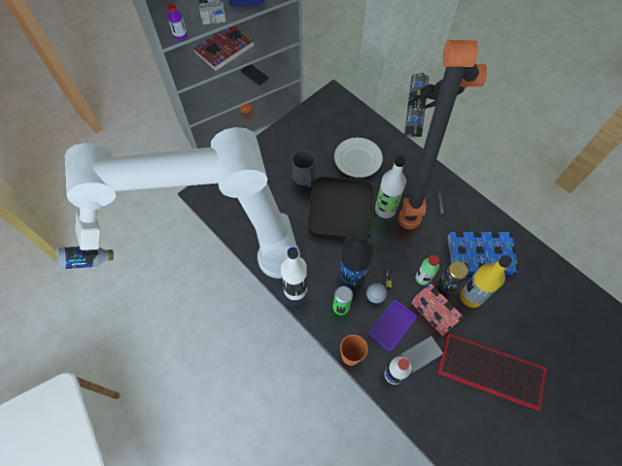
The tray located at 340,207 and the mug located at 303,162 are 0.22 m apart.
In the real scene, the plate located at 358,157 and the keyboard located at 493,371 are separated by 0.86 m, point to point.
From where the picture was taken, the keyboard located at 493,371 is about 1.44 m away.
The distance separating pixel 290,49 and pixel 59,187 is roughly 1.40 m.
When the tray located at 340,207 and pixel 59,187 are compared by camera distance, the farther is pixel 59,187.
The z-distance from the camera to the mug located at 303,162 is 1.75 m.
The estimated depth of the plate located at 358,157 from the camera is 1.79 m.
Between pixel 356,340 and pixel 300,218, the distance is 0.48 m.
